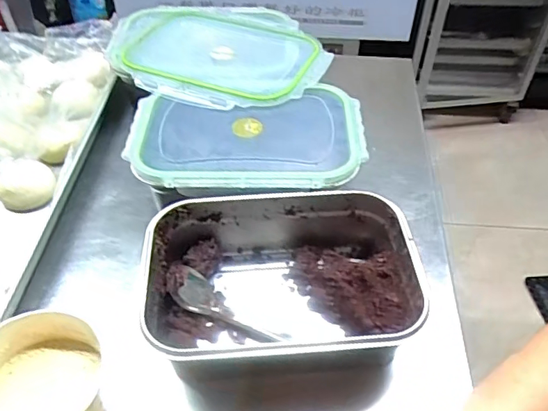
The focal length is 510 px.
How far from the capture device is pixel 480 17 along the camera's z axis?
1.88 m

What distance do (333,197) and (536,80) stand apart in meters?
1.79

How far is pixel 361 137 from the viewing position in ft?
2.09

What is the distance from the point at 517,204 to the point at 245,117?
1.41 meters

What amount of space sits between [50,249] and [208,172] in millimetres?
233

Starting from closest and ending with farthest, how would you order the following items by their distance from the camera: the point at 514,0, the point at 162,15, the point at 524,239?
1. the point at 162,15
2. the point at 524,239
3. the point at 514,0

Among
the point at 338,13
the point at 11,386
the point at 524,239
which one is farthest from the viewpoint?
the point at 338,13

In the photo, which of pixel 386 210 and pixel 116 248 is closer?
pixel 386 210

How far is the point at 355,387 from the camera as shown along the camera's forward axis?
0.44 meters

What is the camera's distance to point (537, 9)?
1.98 metres

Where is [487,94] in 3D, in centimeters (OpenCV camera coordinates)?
(84.1, -44.0, 199.5)

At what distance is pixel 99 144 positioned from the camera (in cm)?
79.4

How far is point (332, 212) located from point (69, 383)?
331 millimetres

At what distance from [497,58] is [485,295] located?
914 mm

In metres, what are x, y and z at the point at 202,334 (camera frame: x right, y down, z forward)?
(-0.077, 0.140, 0.549)

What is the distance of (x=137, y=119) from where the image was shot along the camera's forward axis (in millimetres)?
666

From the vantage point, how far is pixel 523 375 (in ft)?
1.14

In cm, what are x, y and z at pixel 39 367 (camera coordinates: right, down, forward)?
(-23.5, 16.3, 50.8)

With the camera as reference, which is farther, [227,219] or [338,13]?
[338,13]

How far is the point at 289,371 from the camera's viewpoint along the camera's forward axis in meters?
0.44

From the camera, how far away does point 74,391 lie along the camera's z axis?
50.1cm

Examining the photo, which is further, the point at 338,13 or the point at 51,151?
the point at 338,13

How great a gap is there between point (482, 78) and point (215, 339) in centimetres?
175.6
